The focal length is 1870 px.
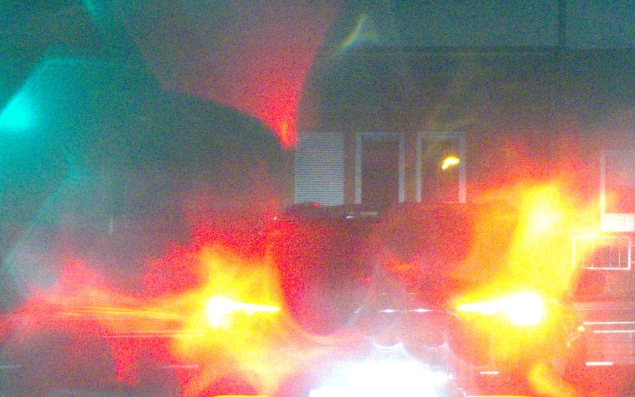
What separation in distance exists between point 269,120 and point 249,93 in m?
0.55

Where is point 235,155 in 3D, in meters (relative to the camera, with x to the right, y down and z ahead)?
(-1.35, -0.69, 30.72)

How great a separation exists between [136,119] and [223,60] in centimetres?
173

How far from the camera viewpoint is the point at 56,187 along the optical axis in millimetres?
31193

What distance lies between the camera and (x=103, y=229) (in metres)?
31.1

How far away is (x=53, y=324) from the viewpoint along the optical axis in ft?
92.1

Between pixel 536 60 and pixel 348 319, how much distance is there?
2245 cm

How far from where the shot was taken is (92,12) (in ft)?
102

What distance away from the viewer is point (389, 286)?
8.35 metres

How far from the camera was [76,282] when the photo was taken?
2825 centimetres

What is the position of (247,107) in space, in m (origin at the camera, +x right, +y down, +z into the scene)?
(-1.15, -1.47, 30.72)

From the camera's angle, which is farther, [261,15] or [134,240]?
[261,15]

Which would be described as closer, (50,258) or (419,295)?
(419,295)

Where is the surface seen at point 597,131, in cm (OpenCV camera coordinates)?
(455, -108, 3041)

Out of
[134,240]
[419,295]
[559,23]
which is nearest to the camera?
[419,295]

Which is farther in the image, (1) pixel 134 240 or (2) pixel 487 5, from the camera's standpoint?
(2) pixel 487 5

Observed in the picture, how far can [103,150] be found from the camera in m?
31.1

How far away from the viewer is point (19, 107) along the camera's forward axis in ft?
103

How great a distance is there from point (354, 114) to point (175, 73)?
10.00 feet

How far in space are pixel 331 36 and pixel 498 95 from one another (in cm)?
289

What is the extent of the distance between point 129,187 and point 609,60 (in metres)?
8.16

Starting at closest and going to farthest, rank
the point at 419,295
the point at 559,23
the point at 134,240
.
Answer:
the point at 419,295 → the point at 134,240 → the point at 559,23

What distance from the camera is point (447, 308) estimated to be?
27.1 feet
